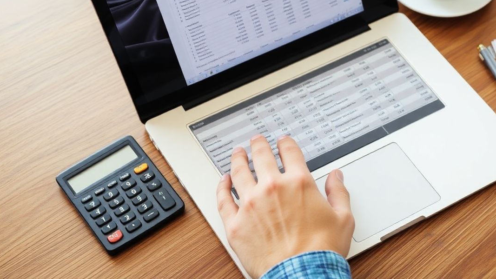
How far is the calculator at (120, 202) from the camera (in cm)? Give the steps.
Edge pixels: (94, 153), (150, 232)
Real size ≈ 12.1 cm
Apparent size = √((150 − 94)² + (232 − 153)²) = 97 px
Focal length ≈ 570 px
Distance from the camera = focal length × real size ÷ apparent size = 570 × 12.1 ÷ 97 = 71.1 cm
